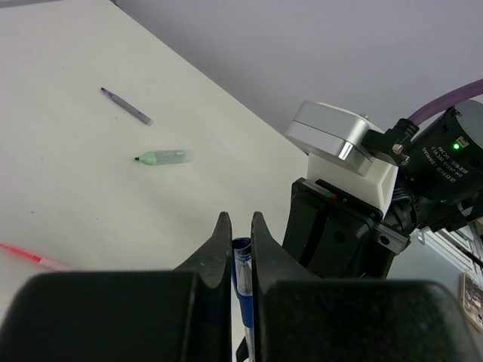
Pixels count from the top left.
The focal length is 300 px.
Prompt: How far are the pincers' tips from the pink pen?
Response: 29.2 centimeters

